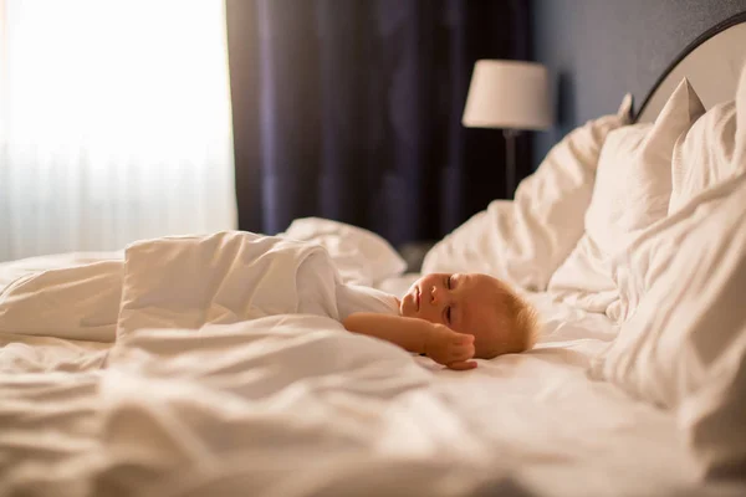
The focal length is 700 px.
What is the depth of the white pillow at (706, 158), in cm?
128.4
